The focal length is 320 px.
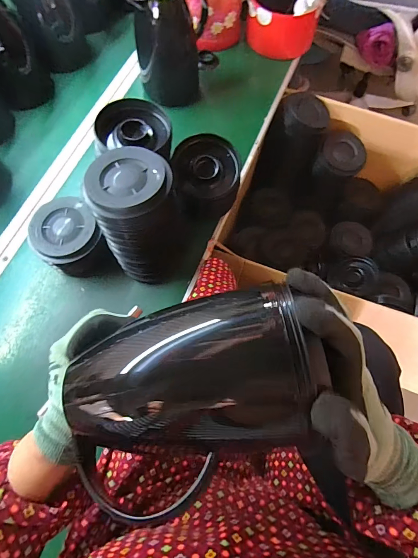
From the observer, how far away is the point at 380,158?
0.898 metres

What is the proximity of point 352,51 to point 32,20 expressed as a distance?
1.121 meters

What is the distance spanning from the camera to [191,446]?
0.304 metres

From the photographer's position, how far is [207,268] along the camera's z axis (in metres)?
0.546

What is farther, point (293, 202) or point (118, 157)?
point (293, 202)

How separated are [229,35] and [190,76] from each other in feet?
0.705

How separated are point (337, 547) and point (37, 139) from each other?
2.738 ft

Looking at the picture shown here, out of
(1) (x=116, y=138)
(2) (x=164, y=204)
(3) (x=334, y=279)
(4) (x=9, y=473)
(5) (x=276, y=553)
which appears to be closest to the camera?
(5) (x=276, y=553)

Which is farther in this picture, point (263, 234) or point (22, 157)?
point (263, 234)

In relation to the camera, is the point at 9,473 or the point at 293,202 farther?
the point at 293,202

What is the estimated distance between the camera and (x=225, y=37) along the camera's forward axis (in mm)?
795

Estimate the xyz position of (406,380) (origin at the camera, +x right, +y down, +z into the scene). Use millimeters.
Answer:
(432, 220, 700)

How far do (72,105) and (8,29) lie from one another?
163mm

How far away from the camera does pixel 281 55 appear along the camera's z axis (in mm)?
798

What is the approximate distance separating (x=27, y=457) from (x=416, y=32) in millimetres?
1433

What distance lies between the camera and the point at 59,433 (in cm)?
29.3

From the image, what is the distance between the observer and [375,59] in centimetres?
111.2

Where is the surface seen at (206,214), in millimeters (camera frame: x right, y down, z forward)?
(-3, -125, 624)

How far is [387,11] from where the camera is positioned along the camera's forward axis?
0.951 meters

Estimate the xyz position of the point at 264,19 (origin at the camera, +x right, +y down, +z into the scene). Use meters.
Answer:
(0.127, -0.597, 0.723)

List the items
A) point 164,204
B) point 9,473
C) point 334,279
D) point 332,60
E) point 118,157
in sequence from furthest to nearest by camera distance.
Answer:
point 332,60 > point 334,279 > point 164,204 > point 118,157 > point 9,473

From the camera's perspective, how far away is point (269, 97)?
30.19 inches

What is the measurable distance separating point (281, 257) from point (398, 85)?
2.815ft
